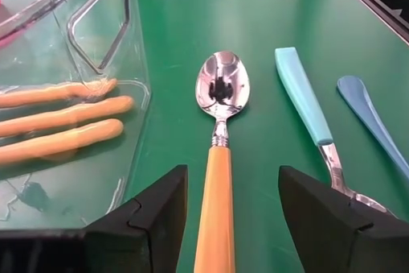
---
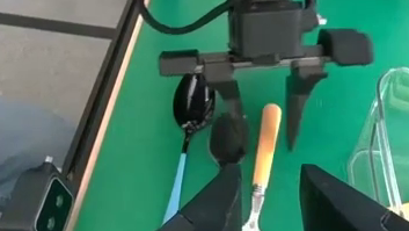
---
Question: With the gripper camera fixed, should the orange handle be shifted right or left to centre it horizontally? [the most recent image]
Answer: left

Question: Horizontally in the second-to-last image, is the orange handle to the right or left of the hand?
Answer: left

